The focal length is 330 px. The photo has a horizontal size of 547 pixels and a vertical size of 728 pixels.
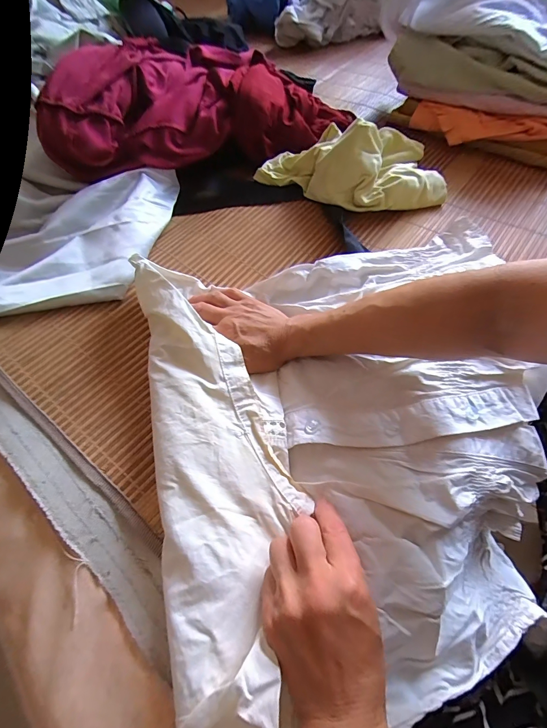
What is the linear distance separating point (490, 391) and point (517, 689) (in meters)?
0.260

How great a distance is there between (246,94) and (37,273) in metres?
0.381

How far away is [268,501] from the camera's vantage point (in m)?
0.274

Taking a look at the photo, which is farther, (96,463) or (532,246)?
(532,246)

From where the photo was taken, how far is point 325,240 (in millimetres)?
451

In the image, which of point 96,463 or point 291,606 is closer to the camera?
point 291,606

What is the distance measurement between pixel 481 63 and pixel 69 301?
0.674 meters

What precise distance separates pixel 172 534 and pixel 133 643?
0.271 ft

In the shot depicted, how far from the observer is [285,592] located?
21.1 centimetres

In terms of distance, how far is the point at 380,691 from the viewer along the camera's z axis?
0.193 meters

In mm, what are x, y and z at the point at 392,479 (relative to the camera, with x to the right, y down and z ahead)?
(104, 101, 290)

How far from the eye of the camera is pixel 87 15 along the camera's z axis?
1.829ft

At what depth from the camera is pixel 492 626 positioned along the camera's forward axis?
0.960ft

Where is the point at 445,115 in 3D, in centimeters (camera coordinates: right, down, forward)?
(28.3, -40.9, 54.6)

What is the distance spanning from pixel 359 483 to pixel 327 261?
10.28 inches

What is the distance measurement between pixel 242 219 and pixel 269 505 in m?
0.390

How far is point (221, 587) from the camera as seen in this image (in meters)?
0.236

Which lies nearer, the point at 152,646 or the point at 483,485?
the point at 152,646

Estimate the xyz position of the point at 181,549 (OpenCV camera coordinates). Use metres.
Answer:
(-0.068, 0.138, 0.247)

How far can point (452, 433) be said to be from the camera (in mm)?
295

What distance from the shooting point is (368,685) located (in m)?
0.191

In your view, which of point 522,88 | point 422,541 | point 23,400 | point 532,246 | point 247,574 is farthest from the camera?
point 522,88

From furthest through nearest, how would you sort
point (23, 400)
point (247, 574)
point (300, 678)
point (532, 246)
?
1. point (532, 246)
2. point (23, 400)
3. point (247, 574)
4. point (300, 678)
